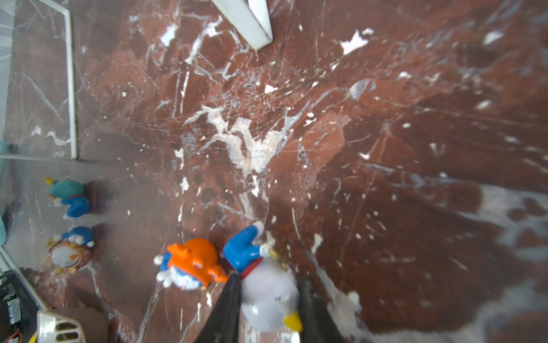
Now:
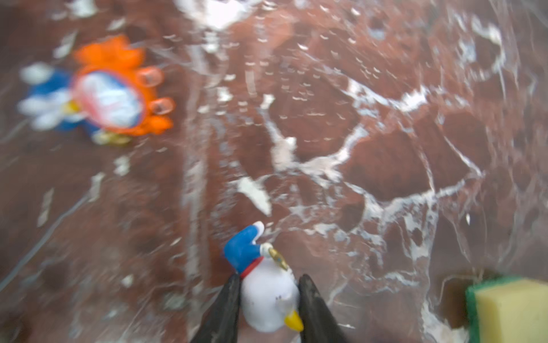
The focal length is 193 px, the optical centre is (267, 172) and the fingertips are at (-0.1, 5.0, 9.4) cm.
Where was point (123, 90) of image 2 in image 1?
[186, 276]
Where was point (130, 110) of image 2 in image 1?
[194, 283]
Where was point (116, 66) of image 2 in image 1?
[179, 262]
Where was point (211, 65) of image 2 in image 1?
[257, 209]
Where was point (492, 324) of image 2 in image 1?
out of view
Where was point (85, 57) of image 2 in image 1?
[170, 252]
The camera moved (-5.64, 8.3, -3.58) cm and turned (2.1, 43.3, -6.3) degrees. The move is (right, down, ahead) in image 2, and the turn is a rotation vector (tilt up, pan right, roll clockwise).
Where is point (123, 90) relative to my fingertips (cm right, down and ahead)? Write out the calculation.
Same point in image 1: (186, 276)
Lens distortion: small
Without the rotation = (186, 276) rotated by (-2.1, -43.3, 6.3) degrees = (-230, 403)
Disparity in x = -230 − 123 = -353 px
Pixels from centre = -230 − 267 = -497 px
Depth = (focal length × move right − pixels from centre × move ahead) ÷ disparity = (193 × (-5.64) − (-497) × (-3.58)) ÷ (-353) = (-1088.52 − 1779.26) ÷ (-353) = -2867.78 ÷ (-353) = 8.1 cm
Right of the camera ≈ -6.1 cm
Down from the camera ≈ -3.3 cm
Offset = (right, down, depth) − fingertips = (-6.1, -3.3, 8.1) − (-0.1, 5.0, 9.4) = (-6.0, -8.3, -1.3) cm
Would closing now pinch that exact spot? no
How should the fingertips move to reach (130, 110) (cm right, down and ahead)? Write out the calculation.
Same point in image 1: (194, 283)
Lens distortion: small
Without the rotation = (194, 283) rotated by (-2.1, -43.3, 6.3) degrees = (-189, 408)
Disparity in x = -189 − 130 = -319 px
Pixels from centre = -189 − 267 = -456 px
Depth = (focal length × move right − pixels from centre × move ahead) ÷ disparity = (193 × (-5.64) − (-456) × (-3.58)) ÷ (-319) = (-1088.52 − 1632.48) ÷ (-319) = -2721 ÷ (-319) = 8.5 cm
Right of the camera = (x − centre x) × depth ÷ focal length = (130 − 267) × 8.5 ÷ 193 = -6.0 cm
Down from the camera = (y − centre y) × depth ÷ focal length = (110 − 172) × 8.5 ÷ 193 = -2.7 cm
Offset = (right, down, depth) − fingertips = (-6.0, -2.7, 8.5) − (-0.1, 5.0, 9.4) = (-5.9, -7.7, -0.9) cm
Would closing now pinch that exact spot? no
